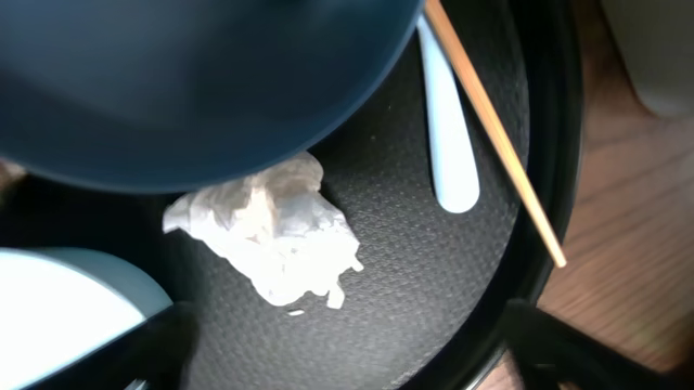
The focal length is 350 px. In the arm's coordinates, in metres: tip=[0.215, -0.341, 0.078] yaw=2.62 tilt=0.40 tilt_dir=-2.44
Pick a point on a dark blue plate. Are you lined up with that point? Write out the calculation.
Dark blue plate: pixel (165, 93)
Where the gripper would land: (328, 263)
Error right in the image ≈ -0.073 m
Error up in the image ≈ 0.072 m
Image right, in the arm's axes = (cos(yaw), sin(yaw)) = (cos(2.62), sin(2.62)) = (-0.867, 0.498)
Image up, in the arm's axes = (-sin(yaw), cos(yaw)) = (-0.498, -0.867)
Move = error right · image right + error up · image up = -0.073 · (-0.867, 0.498) + 0.072 · (-0.498, -0.867) = (0.027, -0.099) m
New position = tip + move = (0.215, -0.341) + (0.027, -0.099) = (0.242, -0.440) m
Length of the move = √(0.027² + (-0.099)²) = 0.103 m
Lined up (within 0.02 m)? 0.103 ≥ 0.02, so no
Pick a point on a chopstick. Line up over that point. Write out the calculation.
Chopstick: pixel (526, 194)
Where the gripper would land: (328, 263)
Error right in the image ≈ 0.093 m
Error up in the image ≈ 0.029 m
Image right, in the arm's axes = (cos(yaw), sin(yaw)) = (cos(2.62), sin(2.62)) = (-0.867, 0.498)
Image up, in the arm's axes = (-sin(yaw), cos(yaw)) = (-0.498, -0.867)
Move = error right · image right + error up · image up = 0.093 · (-0.867, 0.498) + 0.029 · (-0.498, -0.867) = (-0.095, 0.021) m
New position = tip + move = (0.215, -0.341) + (-0.095, 0.021) = (0.120, -0.320) m
Length of the move = √((-0.095)² + 0.021²) = 0.097 m
Already lined up (within 0.02 m)? 0.097 ≥ 0.02, so no
